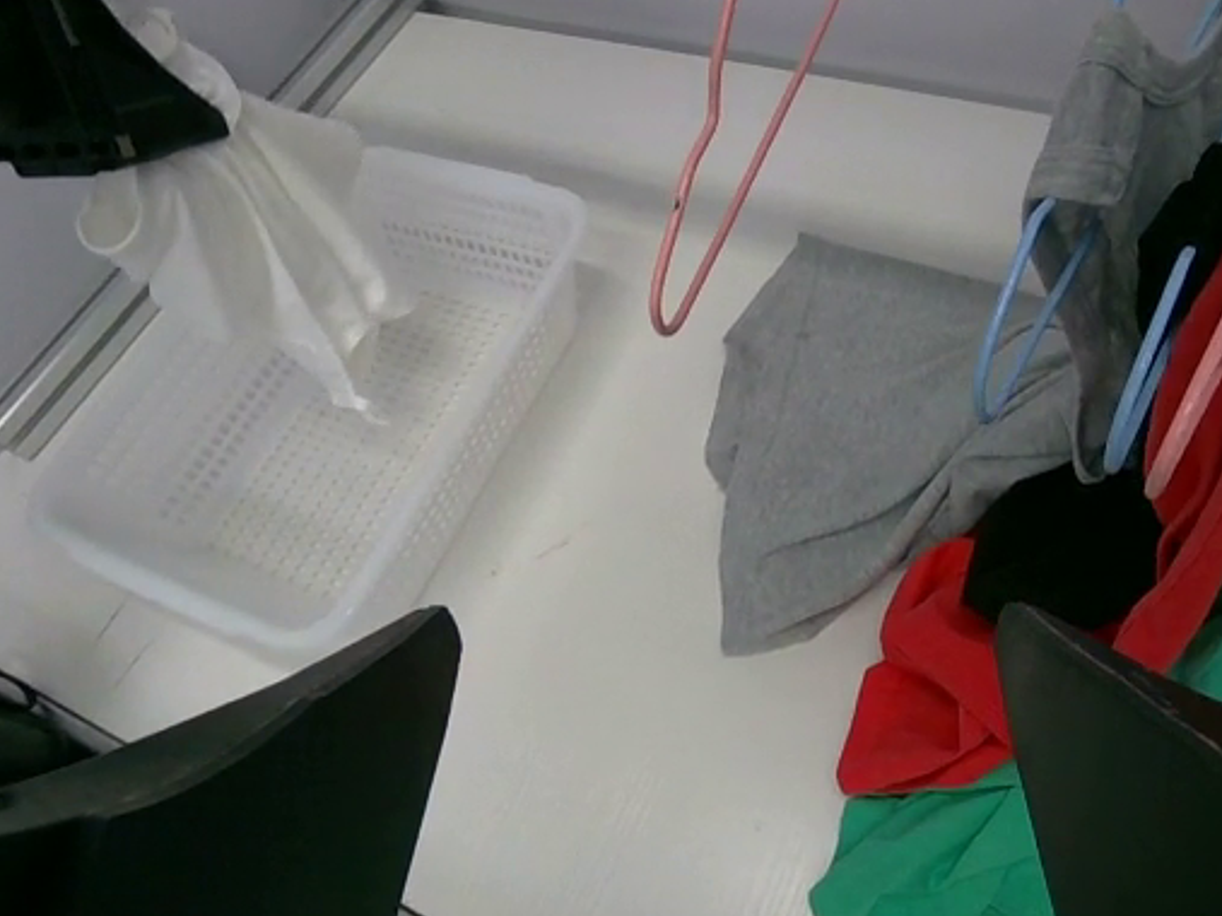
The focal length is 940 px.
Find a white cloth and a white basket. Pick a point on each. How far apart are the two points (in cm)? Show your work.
White cloth: pixel (242, 237), depth ≈ 50.3 cm
White basket: pixel (242, 502), depth ≈ 68.9 cm
Offset across the image ≈ 17.0 cm
Depth offset = 68.9 - 50.3 = 18.6 cm
Straight-line distance = √(offset across the image² + depth offset²) = √(17.0² + 18.6²) = 25.2 cm
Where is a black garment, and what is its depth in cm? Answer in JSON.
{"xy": [1061, 545], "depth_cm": 46.2}
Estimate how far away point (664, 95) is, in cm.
82.3
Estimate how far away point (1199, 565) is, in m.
0.324
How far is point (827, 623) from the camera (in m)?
0.576
